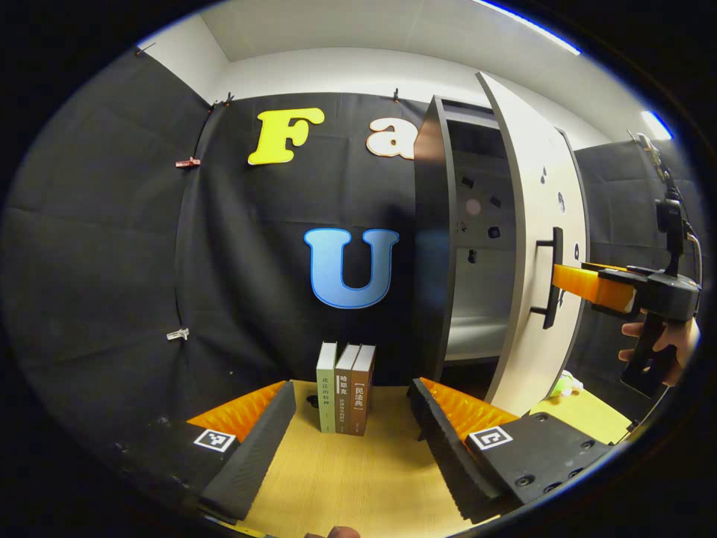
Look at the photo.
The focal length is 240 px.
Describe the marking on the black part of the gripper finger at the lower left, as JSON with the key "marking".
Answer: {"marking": "black and white square fiducial tag"}
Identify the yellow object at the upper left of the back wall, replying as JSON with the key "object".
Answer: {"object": "letter F"}
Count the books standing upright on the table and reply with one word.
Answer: Three
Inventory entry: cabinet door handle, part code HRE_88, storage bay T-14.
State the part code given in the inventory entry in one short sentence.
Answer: The part code is HRE_88.
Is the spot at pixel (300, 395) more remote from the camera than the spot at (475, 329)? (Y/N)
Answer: Y
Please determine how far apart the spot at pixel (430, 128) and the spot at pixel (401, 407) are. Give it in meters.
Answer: I get 0.920 meters.
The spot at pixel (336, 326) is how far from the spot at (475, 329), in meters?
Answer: That's roughly 0.483 meters.
